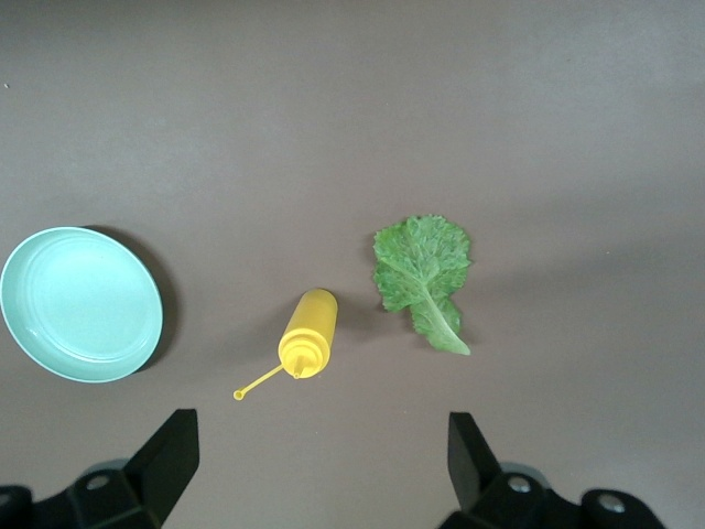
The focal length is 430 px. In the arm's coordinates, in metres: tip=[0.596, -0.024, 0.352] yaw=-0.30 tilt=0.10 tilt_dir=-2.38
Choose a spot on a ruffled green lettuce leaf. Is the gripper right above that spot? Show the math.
Ruffled green lettuce leaf: at (424, 276)
Spot straight below the gripper: (357, 256)
Error right in the image ≈ 0.077 m
Error up in the image ≈ -0.019 m
Image right, in the arm's axes = (cos(yaw), sin(yaw)) = (cos(-0.30), sin(-0.30)) = (0.955, -0.296)
Image up, in the arm's axes = (-sin(yaw), cos(yaw)) = (0.296, 0.955)
Move = error right · image right + error up · image up = 0.077 · (0.955, -0.296) + (-0.019) · (0.296, 0.955) = (0.068, -0.041) m
New position = tip + move = (0.596, -0.024) + (0.068, -0.041) = (0.664, -0.065) m
Length of the move = √(0.068² + (-0.041)²) = 0.079 m
Lined up (within 0.02 m)? 0.079 ≥ 0.02, so no
